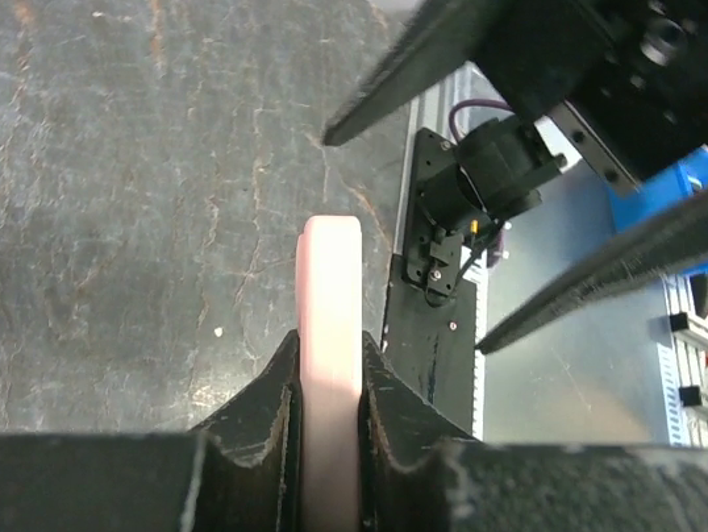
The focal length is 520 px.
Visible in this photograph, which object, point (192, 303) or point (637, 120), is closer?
point (637, 120)

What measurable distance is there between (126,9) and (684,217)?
46.9cm

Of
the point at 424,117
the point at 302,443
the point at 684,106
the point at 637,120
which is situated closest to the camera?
the point at 302,443

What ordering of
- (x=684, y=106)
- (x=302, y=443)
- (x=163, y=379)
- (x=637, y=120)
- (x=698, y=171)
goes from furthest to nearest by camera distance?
(x=698, y=171)
(x=163, y=379)
(x=637, y=120)
(x=684, y=106)
(x=302, y=443)

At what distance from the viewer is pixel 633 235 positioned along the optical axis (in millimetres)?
164

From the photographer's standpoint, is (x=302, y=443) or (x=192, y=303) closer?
(x=302, y=443)

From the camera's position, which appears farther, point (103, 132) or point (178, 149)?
point (178, 149)

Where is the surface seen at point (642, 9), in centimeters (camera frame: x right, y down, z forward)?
(9.2, -8.1, 16.6)

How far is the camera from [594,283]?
0.522ft

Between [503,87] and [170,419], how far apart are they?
0.980 feet

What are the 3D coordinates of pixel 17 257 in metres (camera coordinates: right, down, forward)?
(-0.225, -0.006, 0.336)

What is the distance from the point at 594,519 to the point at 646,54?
0.18 metres

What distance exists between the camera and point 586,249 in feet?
2.35

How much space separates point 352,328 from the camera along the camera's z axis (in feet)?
0.33

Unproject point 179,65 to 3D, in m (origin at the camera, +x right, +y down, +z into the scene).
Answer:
(-0.156, -0.179, 0.457)

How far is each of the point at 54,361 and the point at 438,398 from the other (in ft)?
1.07

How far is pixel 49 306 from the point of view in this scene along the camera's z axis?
1.105ft

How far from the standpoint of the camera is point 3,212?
13.39 inches

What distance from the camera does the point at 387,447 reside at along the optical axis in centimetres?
6.8

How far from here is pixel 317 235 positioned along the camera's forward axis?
106 millimetres

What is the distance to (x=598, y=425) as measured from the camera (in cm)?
60.7

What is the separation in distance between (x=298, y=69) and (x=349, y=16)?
0.13 metres

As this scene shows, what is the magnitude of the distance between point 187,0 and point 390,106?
39.6 centimetres
